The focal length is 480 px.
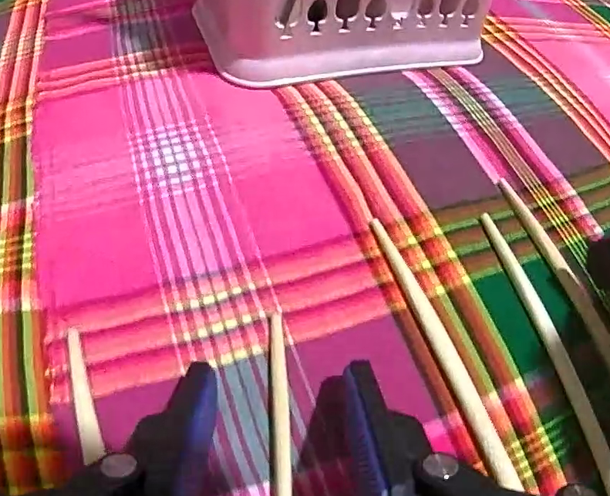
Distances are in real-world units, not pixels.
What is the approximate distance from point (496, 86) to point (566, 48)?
102mm

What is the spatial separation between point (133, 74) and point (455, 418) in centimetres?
19.2

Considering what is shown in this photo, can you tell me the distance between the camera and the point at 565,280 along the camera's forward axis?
0.155 meters

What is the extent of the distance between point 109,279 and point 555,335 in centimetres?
14.6

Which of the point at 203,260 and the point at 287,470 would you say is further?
the point at 203,260

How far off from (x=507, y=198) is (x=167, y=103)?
14.3 centimetres

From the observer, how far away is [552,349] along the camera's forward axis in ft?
0.452

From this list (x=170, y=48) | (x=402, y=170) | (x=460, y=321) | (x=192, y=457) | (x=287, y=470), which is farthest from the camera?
(x=170, y=48)

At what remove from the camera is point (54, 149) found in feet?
0.548

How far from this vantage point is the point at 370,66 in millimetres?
213

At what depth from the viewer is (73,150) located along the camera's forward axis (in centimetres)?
16.7

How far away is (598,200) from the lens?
0.592ft

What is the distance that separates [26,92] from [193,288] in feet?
0.453

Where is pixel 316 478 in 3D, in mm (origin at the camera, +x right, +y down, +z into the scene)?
(4, 60, 113)

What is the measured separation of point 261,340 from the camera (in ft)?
0.437

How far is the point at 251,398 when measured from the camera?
0.123m

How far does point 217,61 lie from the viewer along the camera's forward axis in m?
0.204

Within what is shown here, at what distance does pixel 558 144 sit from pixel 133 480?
216 mm

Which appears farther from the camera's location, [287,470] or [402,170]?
[402,170]

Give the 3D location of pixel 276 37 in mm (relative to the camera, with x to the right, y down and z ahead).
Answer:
(-11, -89, 186)

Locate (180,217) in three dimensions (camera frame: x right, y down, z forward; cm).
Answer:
(-4.1, -1.0, 15.4)

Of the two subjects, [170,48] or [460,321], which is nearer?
[460,321]

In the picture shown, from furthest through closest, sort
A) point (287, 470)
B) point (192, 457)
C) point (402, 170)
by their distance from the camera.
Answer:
point (402, 170), point (287, 470), point (192, 457)
